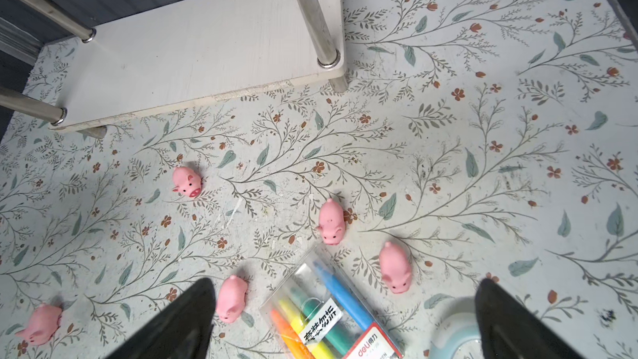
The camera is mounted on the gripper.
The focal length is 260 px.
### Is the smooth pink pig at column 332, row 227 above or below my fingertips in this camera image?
In the camera image, the smooth pink pig at column 332, row 227 is above the fingertips.

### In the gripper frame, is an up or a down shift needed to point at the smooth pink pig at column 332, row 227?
Go down.

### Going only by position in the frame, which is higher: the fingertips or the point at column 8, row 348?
The fingertips are higher in the frame.

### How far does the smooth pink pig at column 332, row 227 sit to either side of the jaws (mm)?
Should be 13 millimetres to the left.

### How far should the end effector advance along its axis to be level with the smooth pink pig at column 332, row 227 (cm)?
Around 17.0 centimetres forward.

